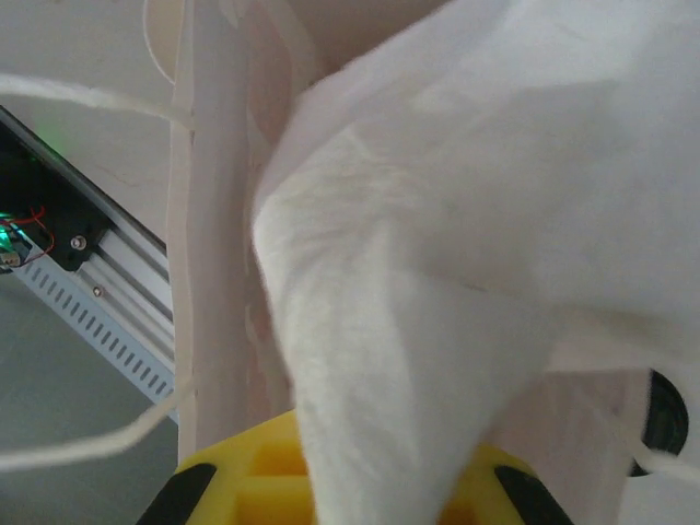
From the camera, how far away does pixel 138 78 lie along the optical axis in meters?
0.389

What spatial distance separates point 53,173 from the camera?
415mm

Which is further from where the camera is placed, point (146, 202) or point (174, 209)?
point (146, 202)

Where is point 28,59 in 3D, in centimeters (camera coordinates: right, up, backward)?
(-30.5, 19.4, -40.7)

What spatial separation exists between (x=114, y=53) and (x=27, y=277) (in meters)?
0.243

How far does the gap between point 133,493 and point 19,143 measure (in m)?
0.377

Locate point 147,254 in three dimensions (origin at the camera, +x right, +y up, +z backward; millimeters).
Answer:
(-193, 8, -411)

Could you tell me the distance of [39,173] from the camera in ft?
1.336

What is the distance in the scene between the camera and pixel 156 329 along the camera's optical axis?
1.377ft

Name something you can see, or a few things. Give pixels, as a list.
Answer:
- white paper napkin (438, 219)

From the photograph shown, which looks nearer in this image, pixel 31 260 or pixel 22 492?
pixel 31 260

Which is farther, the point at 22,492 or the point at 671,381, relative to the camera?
the point at 22,492

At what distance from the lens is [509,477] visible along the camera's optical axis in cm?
6.0

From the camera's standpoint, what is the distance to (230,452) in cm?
6.7

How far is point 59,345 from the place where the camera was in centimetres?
44.6

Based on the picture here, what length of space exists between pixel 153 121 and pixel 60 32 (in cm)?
12.4

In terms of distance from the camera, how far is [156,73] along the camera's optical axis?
385mm
